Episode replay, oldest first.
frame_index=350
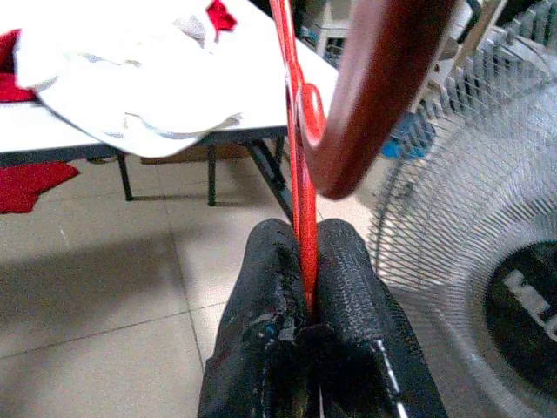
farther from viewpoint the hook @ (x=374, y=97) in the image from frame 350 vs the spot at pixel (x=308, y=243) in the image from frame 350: the spot at pixel (x=308, y=243) in the image from frame 350
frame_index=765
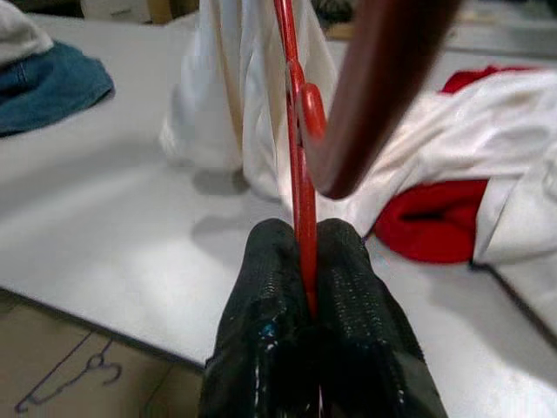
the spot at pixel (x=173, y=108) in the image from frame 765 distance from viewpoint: 0.285 m
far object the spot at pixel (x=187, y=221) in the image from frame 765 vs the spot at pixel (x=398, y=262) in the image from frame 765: the spot at pixel (x=187, y=221) in the image from frame 765
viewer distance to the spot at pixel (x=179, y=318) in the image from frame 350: 0.935 m
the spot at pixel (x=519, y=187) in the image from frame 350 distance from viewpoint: 0.222 m
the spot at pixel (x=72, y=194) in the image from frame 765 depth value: 0.305 m
